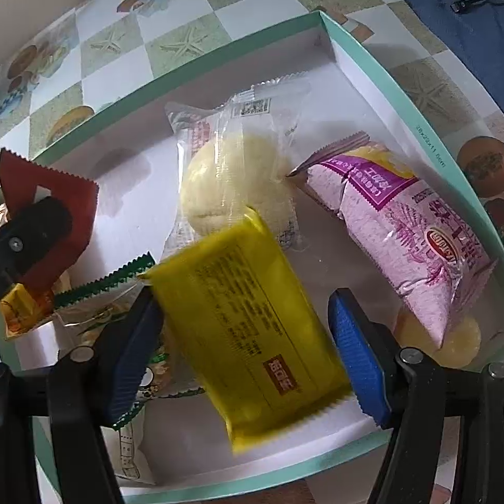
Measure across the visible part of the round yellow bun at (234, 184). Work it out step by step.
Actual size ≈ 4.8 cm
Edges: (181, 184), (286, 184)
Size in pixels = 286 − 181 = 105 px
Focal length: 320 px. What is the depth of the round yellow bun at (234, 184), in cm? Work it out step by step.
Distance = focal length × actual size ÷ size in pixels = 320 × 4.8 ÷ 105 = 14.6 cm
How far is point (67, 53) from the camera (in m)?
0.27
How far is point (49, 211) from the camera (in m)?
0.11
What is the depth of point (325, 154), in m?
0.14
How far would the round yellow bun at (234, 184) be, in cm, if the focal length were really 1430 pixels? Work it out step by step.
Distance = focal length × actual size ÷ size in pixels = 1430 × 4.8 ÷ 105 = 65.4 cm
